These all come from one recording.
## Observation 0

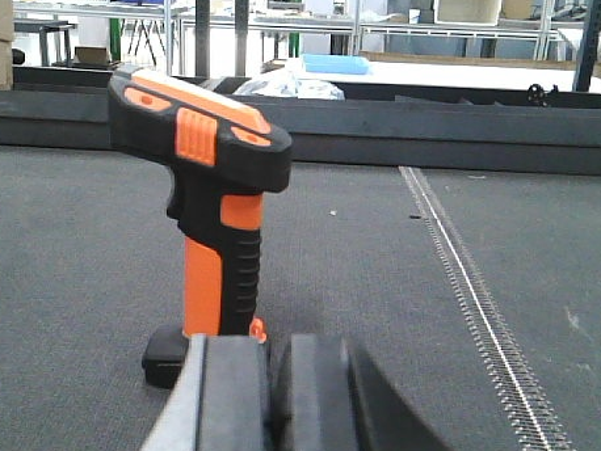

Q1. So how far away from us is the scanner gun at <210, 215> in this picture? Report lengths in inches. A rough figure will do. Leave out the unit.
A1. 14

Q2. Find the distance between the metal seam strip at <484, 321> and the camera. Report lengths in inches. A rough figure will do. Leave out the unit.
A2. 20

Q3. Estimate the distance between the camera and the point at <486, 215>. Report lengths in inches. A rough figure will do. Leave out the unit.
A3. 29

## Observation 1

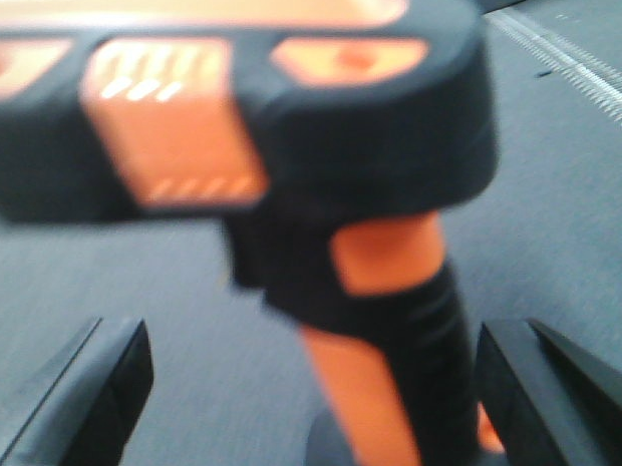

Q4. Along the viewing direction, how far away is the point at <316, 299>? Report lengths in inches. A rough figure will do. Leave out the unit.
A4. 5

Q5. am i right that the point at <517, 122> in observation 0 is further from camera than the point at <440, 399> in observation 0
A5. Yep.

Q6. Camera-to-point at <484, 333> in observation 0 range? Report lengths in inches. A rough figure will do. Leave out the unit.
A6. 19

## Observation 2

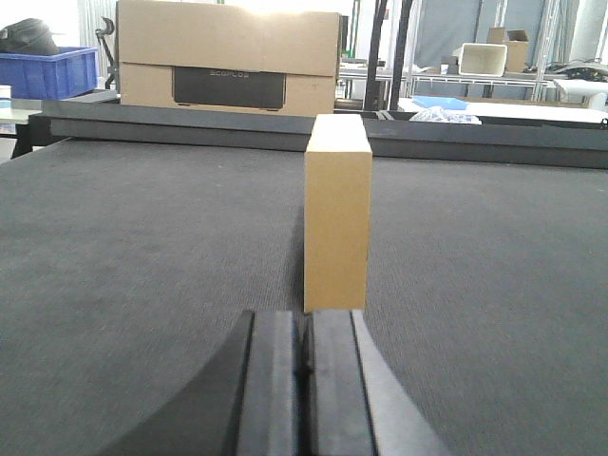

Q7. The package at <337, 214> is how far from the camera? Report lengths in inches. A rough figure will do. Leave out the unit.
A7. 15

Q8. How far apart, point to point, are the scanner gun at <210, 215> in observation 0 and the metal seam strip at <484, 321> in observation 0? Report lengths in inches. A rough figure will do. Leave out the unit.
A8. 10

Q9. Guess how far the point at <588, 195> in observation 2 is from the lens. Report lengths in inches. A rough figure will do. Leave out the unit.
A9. 33

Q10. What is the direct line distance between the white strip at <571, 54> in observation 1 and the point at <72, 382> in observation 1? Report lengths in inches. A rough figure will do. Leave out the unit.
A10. 19

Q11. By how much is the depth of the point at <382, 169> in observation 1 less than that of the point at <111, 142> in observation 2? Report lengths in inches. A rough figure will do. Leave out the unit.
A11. 38

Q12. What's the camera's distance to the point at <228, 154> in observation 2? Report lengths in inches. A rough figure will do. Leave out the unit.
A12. 39

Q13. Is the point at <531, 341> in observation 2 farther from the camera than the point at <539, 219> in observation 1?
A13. Yep.

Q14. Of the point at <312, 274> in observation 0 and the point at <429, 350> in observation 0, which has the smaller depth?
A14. point at <429, 350> in observation 0

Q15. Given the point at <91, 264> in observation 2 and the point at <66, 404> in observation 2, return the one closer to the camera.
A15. point at <66, 404> in observation 2

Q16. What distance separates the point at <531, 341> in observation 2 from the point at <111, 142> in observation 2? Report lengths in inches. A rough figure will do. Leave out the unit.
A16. 37

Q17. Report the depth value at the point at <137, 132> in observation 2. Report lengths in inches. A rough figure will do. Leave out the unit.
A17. 41

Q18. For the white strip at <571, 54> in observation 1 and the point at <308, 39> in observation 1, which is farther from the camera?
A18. white strip at <571, 54> in observation 1

